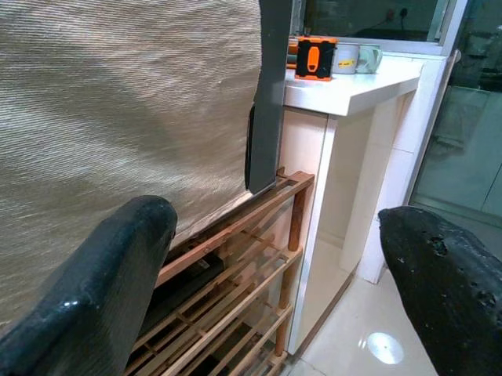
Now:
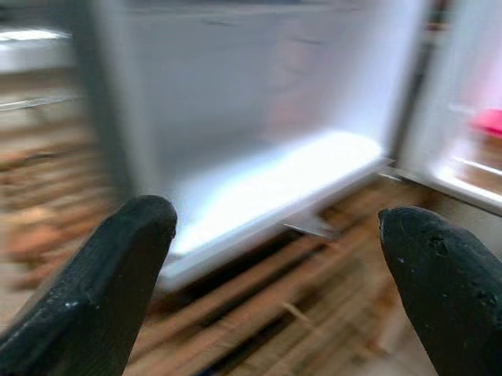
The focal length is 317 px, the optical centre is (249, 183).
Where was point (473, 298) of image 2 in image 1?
on the gripper
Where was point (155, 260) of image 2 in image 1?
on the gripper
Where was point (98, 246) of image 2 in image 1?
on the gripper
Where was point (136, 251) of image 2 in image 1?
on the gripper
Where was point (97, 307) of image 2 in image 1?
on the gripper
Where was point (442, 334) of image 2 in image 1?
on the gripper
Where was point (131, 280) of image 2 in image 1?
on the gripper
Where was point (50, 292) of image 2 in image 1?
on the gripper
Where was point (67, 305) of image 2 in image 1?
on the gripper
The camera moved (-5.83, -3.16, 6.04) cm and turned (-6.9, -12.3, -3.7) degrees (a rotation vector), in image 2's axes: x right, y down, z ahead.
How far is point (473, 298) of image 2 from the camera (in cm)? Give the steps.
In image 1: it moves with the camera, so can't triangulate
Estimated depth: about 6.2 cm
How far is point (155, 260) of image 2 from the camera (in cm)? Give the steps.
In image 1: it moves with the camera, so can't triangulate
Estimated depth: about 8.8 cm
